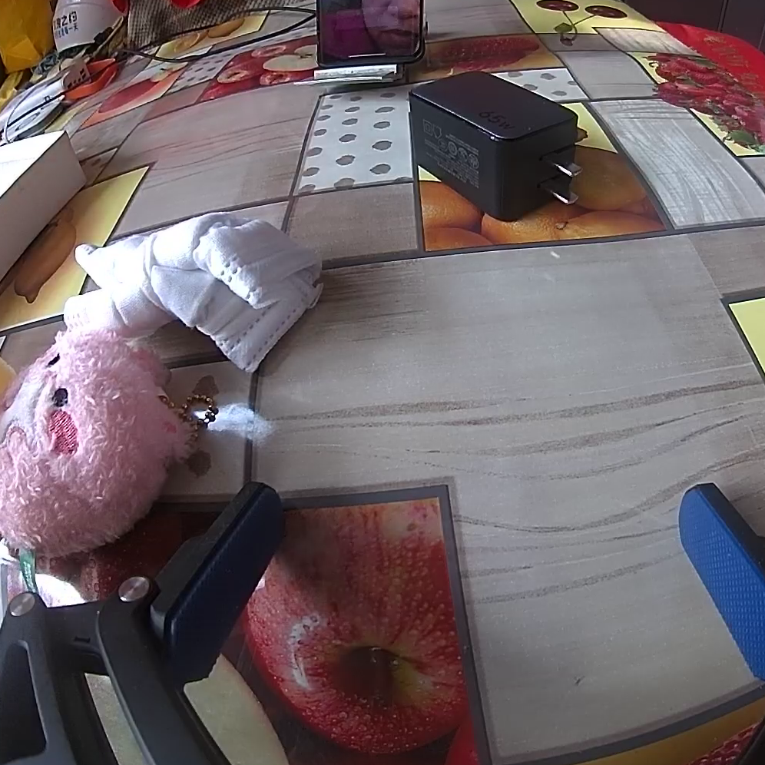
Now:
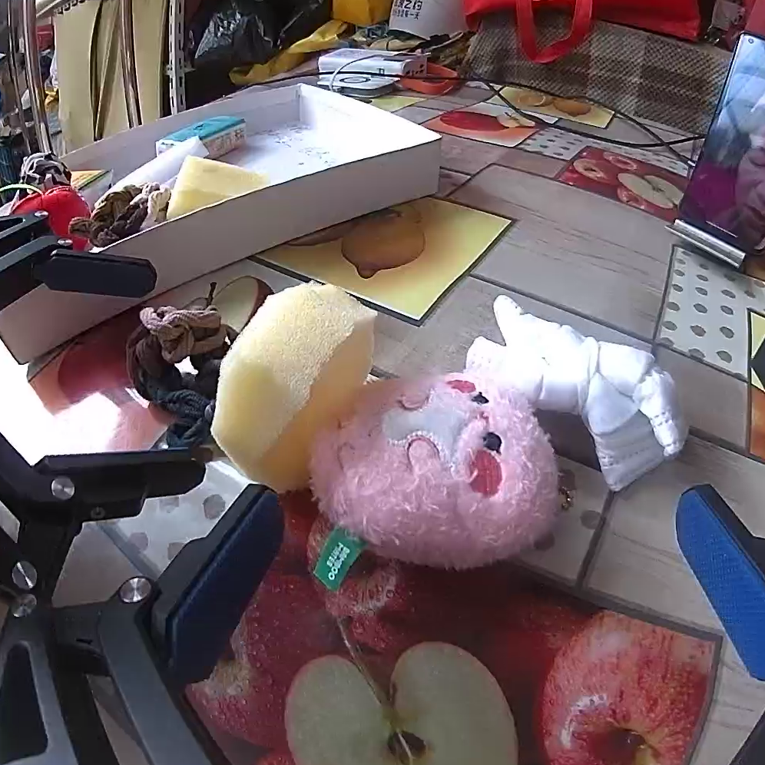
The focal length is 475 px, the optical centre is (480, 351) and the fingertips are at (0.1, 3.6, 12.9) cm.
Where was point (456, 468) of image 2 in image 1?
[39, 441]
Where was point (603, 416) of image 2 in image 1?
[179, 304]
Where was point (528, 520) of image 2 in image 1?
[116, 457]
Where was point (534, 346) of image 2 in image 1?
[113, 276]
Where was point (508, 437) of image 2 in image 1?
[71, 384]
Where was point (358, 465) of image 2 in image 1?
out of view
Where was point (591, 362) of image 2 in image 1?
[146, 258]
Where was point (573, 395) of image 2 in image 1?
[146, 302]
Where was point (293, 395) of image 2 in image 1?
out of view
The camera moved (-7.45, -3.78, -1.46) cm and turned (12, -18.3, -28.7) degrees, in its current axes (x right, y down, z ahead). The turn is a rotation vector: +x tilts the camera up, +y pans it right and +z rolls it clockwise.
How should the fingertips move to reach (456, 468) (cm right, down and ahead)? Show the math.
Same point in image 1: (39, 441)
Lens distortion: too large to triangulate
Depth by eye ~ 11.9 cm
Right of the camera = (x - centre x) * depth / focal length = (456 - 480) * 11.9 / 475 = -0.6 cm
Down from the camera = (y - centre y) * depth / focal length = (468 - 351) * 11.9 / 475 = 2.9 cm
Offset = (right, down, depth) - fingertips = (-0.6, 2.9, 11.9) - (0.1, 3.6, 12.9) = (-0.7, -0.7, -1.0) cm
Would closing now pinch that exact spot? yes
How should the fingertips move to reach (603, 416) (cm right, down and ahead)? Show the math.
Same point in image 1: (179, 304)
Lens distortion: too large to triangulate
Depth by eye ~ 15.0 cm
Right of the camera = (x - centre x) * depth / focal length = (603 - 480) * 15.0 / 475 = 3.9 cm
Down from the camera = (y - centre y) * depth / focal length = (416 - 351) * 15.0 / 475 = 2.1 cm
Offset = (right, down, depth) - fingertips = (3.9, 2.1, 15.0) - (0.1, 3.6, 12.9) = (3.8, -1.5, 2.1) cm
Would closing now pinch that exact spot? no
